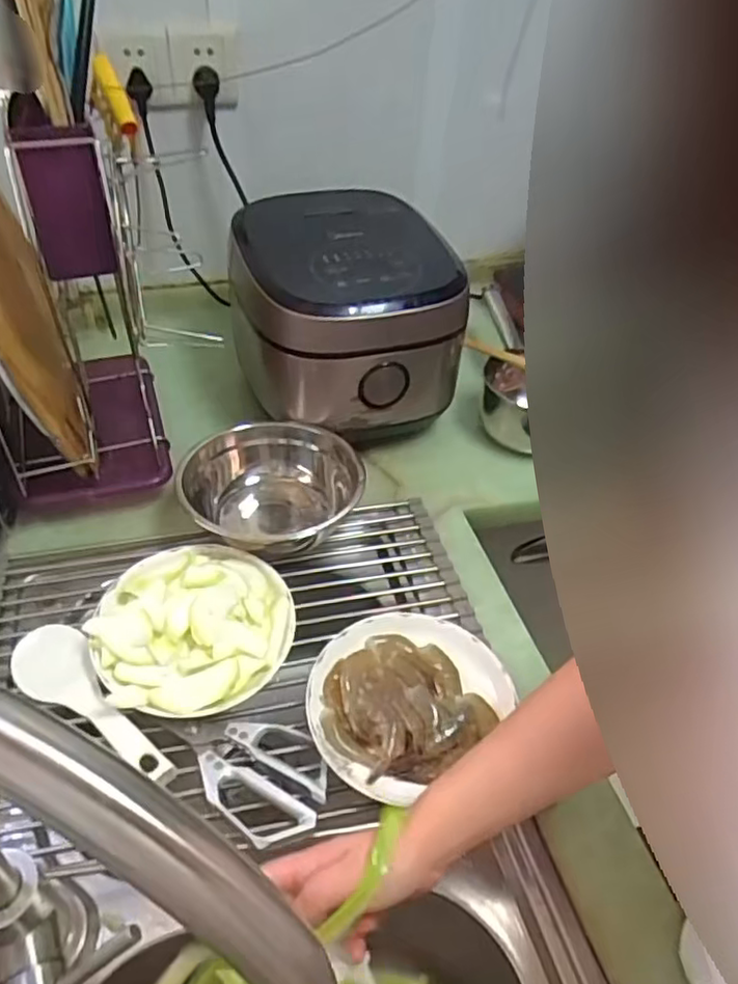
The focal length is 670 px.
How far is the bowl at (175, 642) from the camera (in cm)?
62.0
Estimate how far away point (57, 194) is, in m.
0.533
